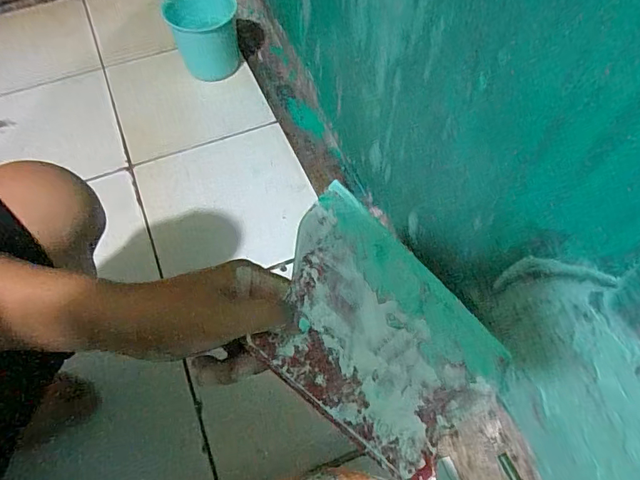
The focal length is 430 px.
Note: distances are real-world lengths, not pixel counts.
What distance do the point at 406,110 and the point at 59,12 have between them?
1.020 metres

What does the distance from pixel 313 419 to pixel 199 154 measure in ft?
1.716

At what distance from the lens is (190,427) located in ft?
1.991

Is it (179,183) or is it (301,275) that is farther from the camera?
(179,183)

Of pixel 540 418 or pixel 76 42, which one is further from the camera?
pixel 76 42

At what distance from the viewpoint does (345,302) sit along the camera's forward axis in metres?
0.315

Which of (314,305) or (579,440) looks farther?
(579,440)

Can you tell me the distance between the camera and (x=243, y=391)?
621 mm

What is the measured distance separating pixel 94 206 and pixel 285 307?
23.9 centimetres

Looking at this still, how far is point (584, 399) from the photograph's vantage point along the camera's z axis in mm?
411

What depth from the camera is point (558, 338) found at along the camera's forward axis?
41.3 centimetres

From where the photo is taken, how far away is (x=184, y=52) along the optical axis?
0.979 m

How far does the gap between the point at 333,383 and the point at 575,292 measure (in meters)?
0.225

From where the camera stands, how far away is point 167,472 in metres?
0.584

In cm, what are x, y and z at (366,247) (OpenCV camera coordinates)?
(3.6, 0.6, 33.5)

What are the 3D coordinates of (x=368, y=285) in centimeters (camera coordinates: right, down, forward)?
(3.6, 3.4, 32.5)

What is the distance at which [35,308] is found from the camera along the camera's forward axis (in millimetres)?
276

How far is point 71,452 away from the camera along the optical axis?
0.573 metres

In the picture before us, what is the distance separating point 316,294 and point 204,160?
59.7 cm

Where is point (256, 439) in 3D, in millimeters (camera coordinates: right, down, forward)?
(-89, 280, 601)

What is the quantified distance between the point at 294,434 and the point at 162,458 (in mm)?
187

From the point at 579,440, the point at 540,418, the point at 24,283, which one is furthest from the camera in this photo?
the point at 540,418

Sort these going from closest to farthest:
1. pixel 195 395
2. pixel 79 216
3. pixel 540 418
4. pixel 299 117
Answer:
pixel 79 216
pixel 540 418
pixel 195 395
pixel 299 117
